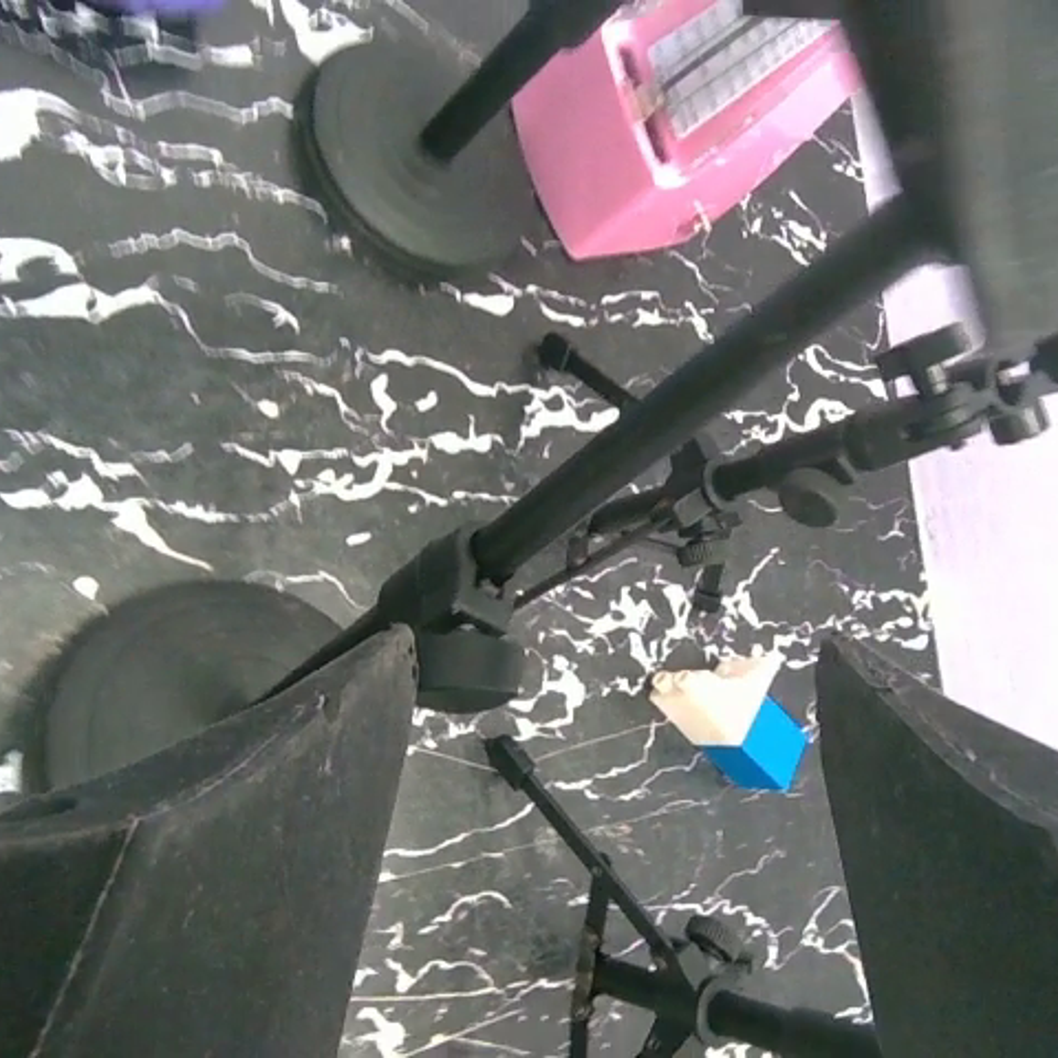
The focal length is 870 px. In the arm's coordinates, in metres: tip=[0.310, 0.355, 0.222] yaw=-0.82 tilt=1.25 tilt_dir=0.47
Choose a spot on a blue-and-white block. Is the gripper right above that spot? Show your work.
Blue-and-white block: at (735, 732)
Spot straight below the gripper: (487, 674)
Error right in the picture ≈ 0.218 m
Error up in the picture ≈ 0.003 m
Picture right, in the arm's axes = (cos(yaw), sin(yaw)) = (cos(-0.82), sin(-0.82)) = (0.682, -0.731)
Picture up, in the arm's axes = (-sin(yaw), cos(yaw)) = (0.731, 0.682)
Move = error right * picture right + error up * picture up = 0.218 * (0.682, -0.731) + 0.003 * (0.731, 0.682) = (0.151, -0.157) m
Goal = tip + move = (0.310, 0.355) + (0.151, -0.157) = (0.461, 0.198) m
Distance to move = sqrt(0.151^2 + (-0.157)^2) = 0.218 m
Lined up (within 0.02 m)? 0.218 >= 0.02, so no
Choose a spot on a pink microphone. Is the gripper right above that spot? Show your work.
Pink microphone: at (686, 100)
Spot straight below the gripper: (487, 674)
Error right in the picture ≈ 0.130 m
Error up in the picture ≈ 0.274 m
Picture right, in the arm's axes = (cos(yaw), sin(yaw)) = (cos(-0.82), sin(-0.82)) = (0.682, -0.731)
Picture up, in the arm's axes = (-sin(yaw), cos(yaw)) = (0.731, 0.682)
Move = error right * picture right + error up * picture up = 0.130 * (0.682, -0.731) + 0.274 * (0.731, 0.682) = (0.289, 0.092) m
Goal = tip + move = (0.310, 0.355) + (0.289, 0.092) = (0.599, 0.447) m
Distance to move = sqrt(0.289^2 + 0.092^2) = 0.303 m
Lined up (within 0.02 m)? 0.303 >= 0.02, so no
